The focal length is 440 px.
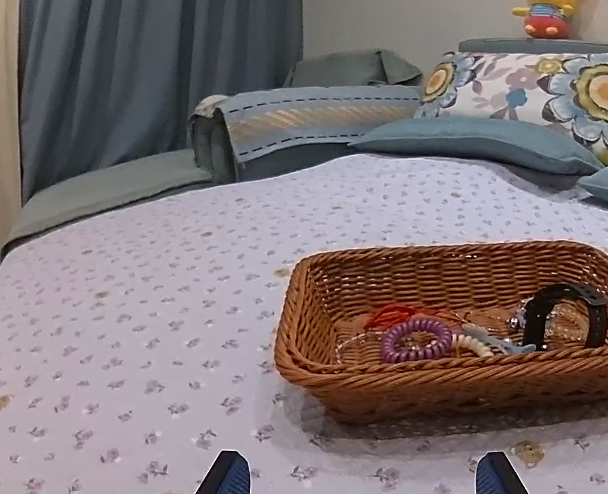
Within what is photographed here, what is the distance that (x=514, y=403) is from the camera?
0.252m

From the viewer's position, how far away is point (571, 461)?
204 millimetres

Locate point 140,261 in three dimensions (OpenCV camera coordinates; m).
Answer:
(-0.234, 0.012, 0.598)

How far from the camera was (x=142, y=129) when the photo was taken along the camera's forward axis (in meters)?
2.131

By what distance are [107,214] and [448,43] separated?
1383mm

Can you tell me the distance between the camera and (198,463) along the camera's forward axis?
0.236 m

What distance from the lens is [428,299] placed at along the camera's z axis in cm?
38.4

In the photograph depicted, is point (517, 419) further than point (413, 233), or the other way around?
point (413, 233)

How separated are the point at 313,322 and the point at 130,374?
15.9 cm

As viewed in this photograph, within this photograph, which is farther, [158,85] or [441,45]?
[158,85]

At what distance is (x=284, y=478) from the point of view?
22.1 cm

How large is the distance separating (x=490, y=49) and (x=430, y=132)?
53.8 centimetres

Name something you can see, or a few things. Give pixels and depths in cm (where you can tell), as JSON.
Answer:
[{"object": "red cord", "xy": [392, 314]}, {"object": "purple coil band", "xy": [417, 340]}, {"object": "floral bedspread", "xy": [127, 371], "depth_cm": 33.7}, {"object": "pale beaded bracelet", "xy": [478, 345]}, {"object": "wicker basket", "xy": [480, 386], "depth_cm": 22.5}]

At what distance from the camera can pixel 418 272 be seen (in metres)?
0.388

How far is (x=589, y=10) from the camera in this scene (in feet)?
3.380

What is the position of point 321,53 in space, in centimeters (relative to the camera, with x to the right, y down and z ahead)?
(6.3, -108.3, 226.6)

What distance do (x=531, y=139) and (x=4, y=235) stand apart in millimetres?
2084

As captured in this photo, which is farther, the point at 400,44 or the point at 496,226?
the point at 400,44
